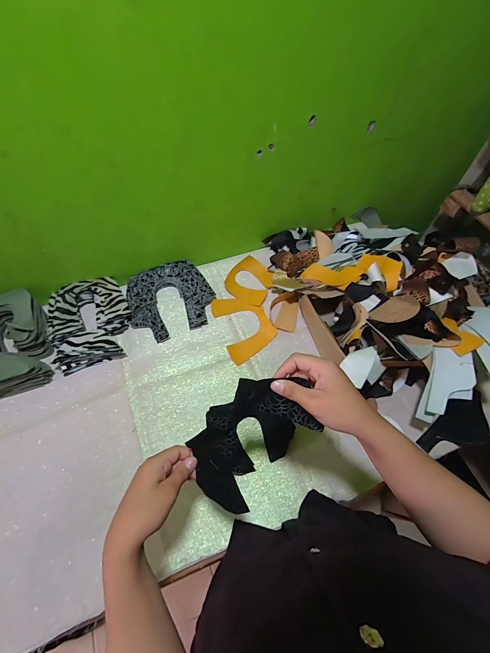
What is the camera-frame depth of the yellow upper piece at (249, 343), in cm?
68.2
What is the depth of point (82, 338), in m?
0.620
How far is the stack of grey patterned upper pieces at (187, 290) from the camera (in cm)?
69.6
